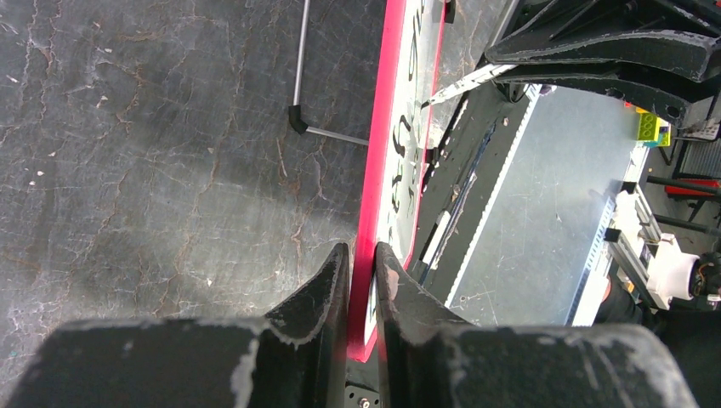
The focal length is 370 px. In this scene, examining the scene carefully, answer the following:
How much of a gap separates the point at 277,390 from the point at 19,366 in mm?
296

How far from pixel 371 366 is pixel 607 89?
1.121 feet

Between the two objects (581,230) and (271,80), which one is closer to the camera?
(271,80)

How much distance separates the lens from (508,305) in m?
0.56

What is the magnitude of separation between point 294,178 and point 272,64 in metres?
0.10

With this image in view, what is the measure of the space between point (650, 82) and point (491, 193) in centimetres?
30.4

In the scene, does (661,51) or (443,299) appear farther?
(443,299)

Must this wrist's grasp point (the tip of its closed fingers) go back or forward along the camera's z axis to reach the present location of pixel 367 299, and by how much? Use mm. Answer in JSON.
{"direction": "back", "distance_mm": 22}

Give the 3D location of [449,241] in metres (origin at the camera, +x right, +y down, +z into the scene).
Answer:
(0.105, 0.046, 0.465)

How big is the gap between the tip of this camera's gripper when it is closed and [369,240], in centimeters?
2.5

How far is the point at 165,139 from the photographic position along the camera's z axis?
0.27 metres

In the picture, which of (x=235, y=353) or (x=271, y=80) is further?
(x=271, y=80)

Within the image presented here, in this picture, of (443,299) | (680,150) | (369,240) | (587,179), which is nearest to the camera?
(369,240)

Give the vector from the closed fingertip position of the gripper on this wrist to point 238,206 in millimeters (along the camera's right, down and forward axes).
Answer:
(-104, -17, 156)

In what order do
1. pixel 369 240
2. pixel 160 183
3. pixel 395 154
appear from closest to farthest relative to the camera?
1. pixel 369 240
2. pixel 395 154
3. pixel 160 183

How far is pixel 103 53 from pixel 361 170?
22.6cm

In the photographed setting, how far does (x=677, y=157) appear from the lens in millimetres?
2568

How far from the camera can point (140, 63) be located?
0.25 metres

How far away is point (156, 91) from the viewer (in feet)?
0.85

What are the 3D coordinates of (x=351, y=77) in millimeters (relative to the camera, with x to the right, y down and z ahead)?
(-14, -123, 355)

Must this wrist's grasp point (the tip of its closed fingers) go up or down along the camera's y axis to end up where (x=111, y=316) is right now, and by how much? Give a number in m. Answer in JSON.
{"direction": "down", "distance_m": 0.061}

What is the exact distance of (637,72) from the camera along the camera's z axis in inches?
8.27

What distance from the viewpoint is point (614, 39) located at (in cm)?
20.0

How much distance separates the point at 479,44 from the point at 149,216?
1.364ft

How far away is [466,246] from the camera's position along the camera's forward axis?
0.49 meters

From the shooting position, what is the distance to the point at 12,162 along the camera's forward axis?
0.22 metres

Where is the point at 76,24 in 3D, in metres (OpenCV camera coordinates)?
(-0.184, -0.115, 0.231)
